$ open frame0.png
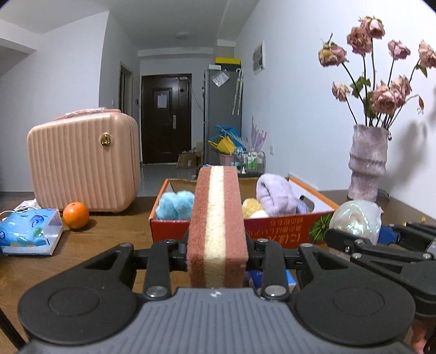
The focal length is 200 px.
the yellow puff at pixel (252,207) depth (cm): 37.4
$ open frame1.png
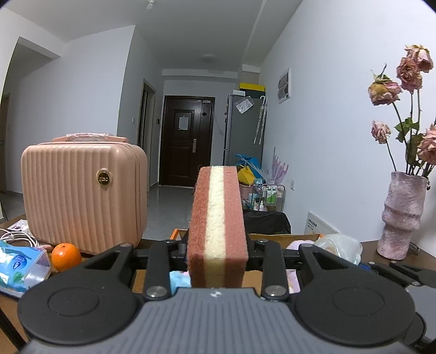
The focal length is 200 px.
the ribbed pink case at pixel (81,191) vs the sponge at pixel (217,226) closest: sponge
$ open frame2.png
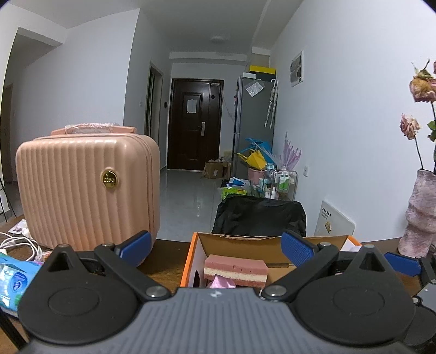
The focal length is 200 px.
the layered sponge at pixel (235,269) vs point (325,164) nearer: layered sponge at pixel (235,269)
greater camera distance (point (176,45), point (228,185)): point (176,45)
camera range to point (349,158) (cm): 103.7
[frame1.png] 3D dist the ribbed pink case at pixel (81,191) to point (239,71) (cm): 413.0
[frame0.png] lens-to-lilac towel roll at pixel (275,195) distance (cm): 33.9
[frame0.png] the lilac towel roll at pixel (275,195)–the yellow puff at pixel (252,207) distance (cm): 5.5
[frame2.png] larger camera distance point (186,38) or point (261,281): point (186,38)
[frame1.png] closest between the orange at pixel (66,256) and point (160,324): point (160,324)
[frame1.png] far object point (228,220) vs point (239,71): point (239,71)
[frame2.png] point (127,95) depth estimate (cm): 227.0
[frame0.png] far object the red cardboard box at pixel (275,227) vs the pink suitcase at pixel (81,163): pink suitcase
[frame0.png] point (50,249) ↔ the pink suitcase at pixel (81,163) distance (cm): 20.5
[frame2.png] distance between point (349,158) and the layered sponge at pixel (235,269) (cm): 110.6
